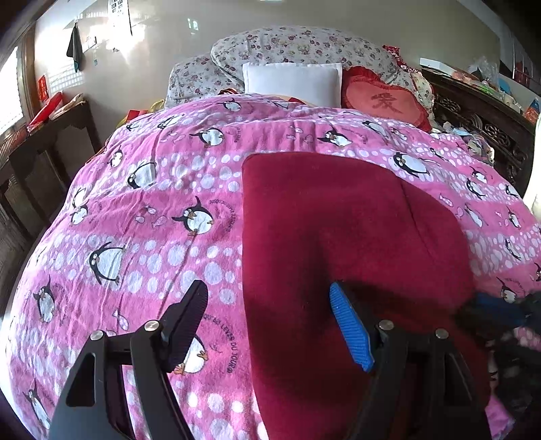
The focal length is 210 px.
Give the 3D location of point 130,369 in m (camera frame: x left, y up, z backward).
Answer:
(0.117, -0.120, -0.115)

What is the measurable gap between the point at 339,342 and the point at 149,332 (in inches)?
3.61

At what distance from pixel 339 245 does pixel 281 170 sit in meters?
0.08

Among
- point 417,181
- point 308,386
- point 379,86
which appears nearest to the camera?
point 308,386

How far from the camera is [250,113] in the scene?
35.8 cm

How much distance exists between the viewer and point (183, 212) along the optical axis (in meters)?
0.23

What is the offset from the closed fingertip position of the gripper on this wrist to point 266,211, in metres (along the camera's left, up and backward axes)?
(0.001, 0.045, -0.011)

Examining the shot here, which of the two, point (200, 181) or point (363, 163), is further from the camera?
point (200, 181)

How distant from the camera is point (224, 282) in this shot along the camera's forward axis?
17.6 centimetres

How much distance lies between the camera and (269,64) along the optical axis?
67.0 centimetres

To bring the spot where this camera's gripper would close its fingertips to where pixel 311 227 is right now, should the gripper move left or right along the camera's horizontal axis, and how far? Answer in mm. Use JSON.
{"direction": "right", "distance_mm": 27}

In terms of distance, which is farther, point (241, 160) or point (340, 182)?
point (241, 160)

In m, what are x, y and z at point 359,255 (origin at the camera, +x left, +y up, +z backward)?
(-0.055, -0.017, -0.119)

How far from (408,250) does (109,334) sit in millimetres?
252

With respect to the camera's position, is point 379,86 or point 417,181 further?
point 379,86

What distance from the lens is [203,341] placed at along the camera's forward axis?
141 millimetres

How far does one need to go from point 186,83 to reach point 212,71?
0.13m

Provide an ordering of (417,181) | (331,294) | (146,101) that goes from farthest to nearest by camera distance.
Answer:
(146,101), (417,181), (331,294)

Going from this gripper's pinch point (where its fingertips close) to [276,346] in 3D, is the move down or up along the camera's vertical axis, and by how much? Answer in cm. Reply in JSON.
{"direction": "down", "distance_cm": 2.7}

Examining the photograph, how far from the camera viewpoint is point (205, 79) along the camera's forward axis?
724mm

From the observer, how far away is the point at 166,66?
2.898 ft

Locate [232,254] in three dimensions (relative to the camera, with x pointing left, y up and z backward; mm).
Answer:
(35, -25, -195)

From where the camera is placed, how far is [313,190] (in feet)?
0.49

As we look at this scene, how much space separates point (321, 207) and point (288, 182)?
3.4 centimetres

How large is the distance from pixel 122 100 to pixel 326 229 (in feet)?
5.45

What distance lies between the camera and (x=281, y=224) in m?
0.13

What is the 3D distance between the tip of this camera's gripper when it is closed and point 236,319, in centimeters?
5.2
